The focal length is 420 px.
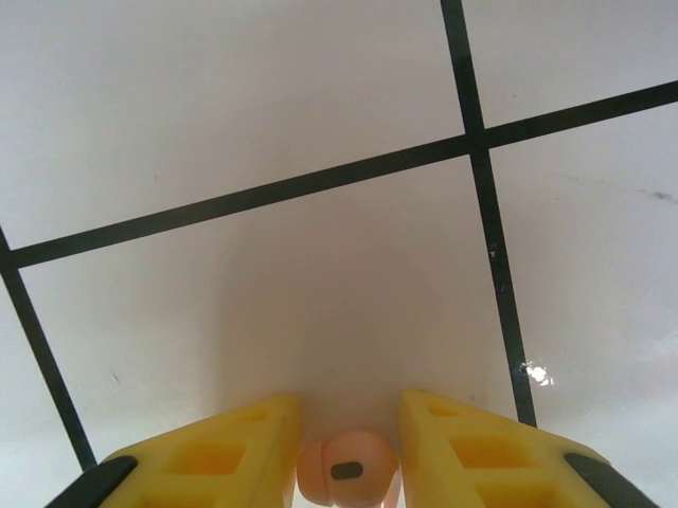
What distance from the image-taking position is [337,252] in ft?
0.28

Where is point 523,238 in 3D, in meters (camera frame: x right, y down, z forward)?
(0.038, -0.004, 0.085)

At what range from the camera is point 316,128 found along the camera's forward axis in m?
0.08

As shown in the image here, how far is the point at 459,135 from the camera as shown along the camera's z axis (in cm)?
8.1

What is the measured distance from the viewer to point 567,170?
0.08 meters

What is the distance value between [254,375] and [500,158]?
6.8 cm

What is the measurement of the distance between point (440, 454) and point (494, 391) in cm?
3.4

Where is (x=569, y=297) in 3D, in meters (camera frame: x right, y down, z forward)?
(0.049, 0.008, 0.088)

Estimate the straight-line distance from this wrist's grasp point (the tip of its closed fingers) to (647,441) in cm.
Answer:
6.9

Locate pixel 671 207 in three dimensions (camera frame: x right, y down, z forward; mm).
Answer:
(68, -10, 84)

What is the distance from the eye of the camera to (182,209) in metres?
0.08

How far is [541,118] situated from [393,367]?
0.06m

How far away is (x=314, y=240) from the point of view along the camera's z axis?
8.5 cm

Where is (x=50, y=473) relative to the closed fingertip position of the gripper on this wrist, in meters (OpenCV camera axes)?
(-0.068, 0.015, 0.001)

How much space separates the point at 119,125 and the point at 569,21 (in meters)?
0.09

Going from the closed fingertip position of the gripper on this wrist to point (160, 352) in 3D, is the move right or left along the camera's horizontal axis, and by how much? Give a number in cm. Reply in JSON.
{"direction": "left", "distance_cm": 4.0}

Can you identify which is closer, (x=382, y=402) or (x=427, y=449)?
(x=427, y=449)

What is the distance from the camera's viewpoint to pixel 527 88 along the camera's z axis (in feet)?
0.26

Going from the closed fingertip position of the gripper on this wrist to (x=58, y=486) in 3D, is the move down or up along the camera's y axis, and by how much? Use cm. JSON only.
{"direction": "down", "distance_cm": 1.8}

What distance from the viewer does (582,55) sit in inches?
3.10

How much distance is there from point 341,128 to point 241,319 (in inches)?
1.73

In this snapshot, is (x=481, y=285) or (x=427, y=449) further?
(x=481, y=285)

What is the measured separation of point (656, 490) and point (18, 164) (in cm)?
15.6

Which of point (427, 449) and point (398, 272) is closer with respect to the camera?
point (427, 449)

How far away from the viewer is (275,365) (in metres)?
0.09
